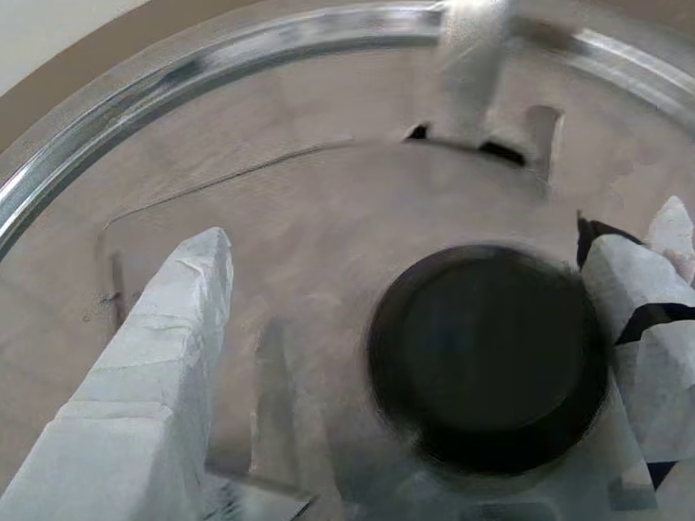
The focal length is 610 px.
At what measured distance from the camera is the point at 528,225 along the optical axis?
14.3 cm

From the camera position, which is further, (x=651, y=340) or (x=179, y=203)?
(x=179, y=203)

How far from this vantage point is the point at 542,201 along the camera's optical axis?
0.14m

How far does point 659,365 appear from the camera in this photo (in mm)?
89

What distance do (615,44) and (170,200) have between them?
0.393 ft

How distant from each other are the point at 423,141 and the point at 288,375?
0.07m

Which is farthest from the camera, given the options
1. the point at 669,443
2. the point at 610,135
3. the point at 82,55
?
the point at 82,55

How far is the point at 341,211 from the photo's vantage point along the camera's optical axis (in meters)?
0.15

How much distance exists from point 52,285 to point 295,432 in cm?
8.2

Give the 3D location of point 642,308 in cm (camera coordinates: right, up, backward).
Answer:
(4.6, -0.8, -9.5)

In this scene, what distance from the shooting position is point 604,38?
0.15 m

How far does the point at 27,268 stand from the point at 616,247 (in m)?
0.14

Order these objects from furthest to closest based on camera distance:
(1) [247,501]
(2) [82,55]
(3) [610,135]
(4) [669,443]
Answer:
1. (2) [82,55]
2. (3) [610,135]
3. (1) [247,501]
4. (4) [669,443]

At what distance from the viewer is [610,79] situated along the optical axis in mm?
150

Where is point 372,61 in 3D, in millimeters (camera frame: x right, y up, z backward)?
(7, 55, -171)

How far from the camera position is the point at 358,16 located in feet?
0.56

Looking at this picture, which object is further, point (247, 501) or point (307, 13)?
point (307, 13)

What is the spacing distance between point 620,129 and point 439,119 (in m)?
0.04

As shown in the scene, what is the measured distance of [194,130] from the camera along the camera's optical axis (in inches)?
6.81

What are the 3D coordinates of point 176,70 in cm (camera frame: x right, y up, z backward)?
(-4.9, 5.4, -17.6)

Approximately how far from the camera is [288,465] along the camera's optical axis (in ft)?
0.39

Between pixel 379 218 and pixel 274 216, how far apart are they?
0.088 ft

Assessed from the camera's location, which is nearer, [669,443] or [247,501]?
[669,443]
